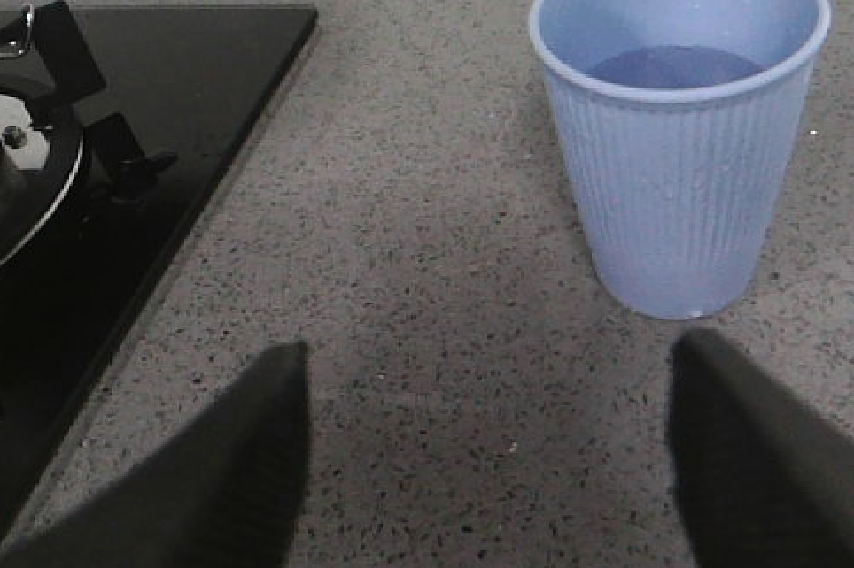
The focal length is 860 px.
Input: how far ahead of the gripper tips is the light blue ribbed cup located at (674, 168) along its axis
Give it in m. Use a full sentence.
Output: Moving straight along its axis, the tool tip reaches the level of the light blue ribbed cup located at (674, 168) after 0.120 m.
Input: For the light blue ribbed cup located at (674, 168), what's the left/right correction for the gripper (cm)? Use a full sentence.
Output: Measured sideways from the fingers, the position of the light blue ribbed cup located at (674, 168) is 5.0 cm right.
